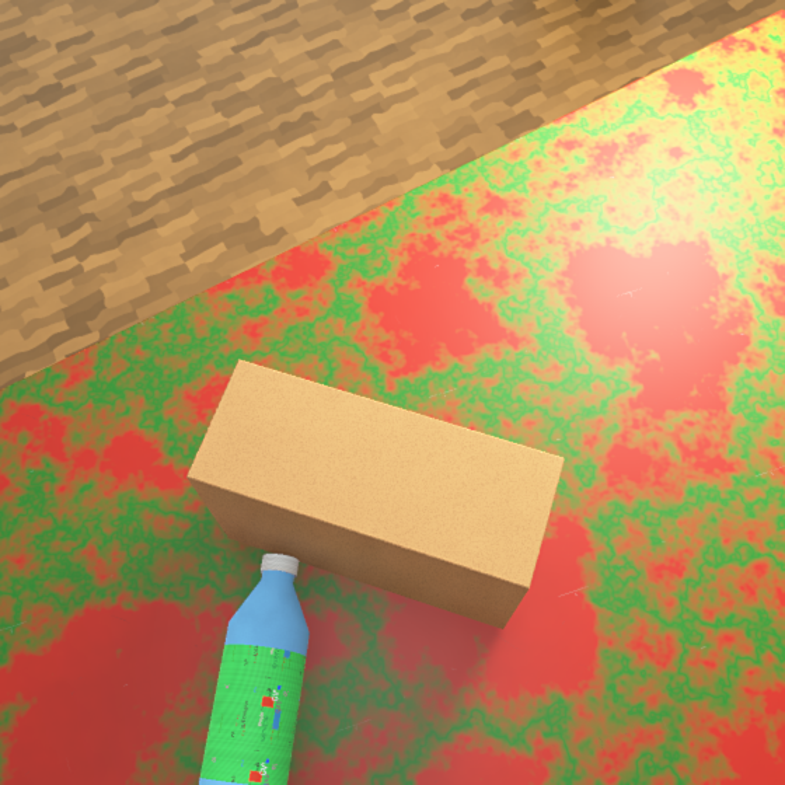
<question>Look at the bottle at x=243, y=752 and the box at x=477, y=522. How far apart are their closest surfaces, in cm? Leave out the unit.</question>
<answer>0.5</answer>
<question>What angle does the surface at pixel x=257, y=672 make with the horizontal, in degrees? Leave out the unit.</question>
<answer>3</answer>
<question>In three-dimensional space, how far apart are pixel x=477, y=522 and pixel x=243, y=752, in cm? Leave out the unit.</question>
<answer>24.3</answer>
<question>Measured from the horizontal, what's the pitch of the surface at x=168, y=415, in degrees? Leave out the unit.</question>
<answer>0</answer>
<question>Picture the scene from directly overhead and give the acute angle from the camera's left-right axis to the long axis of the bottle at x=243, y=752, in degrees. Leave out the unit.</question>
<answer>83</answer>
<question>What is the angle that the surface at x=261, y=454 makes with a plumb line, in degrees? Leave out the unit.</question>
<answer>90</answer>
